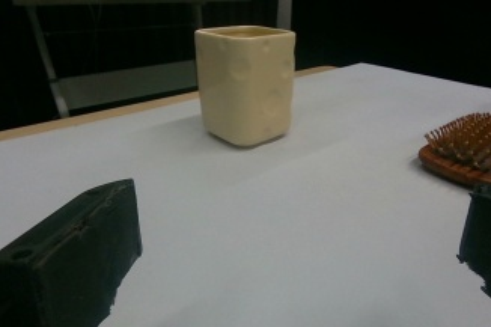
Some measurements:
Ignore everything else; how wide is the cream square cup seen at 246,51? About 10.0 cm across.
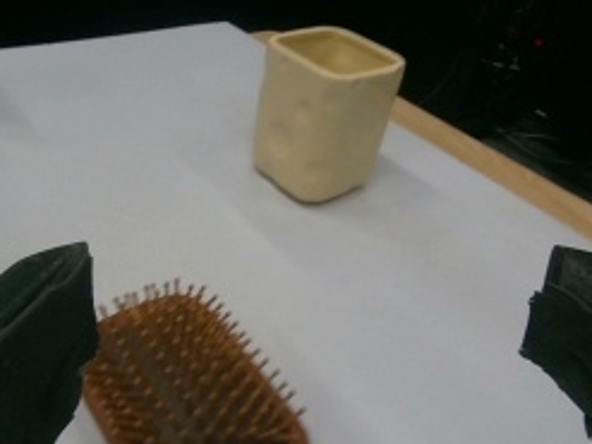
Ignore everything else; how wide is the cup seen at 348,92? About 9.9 cm across.
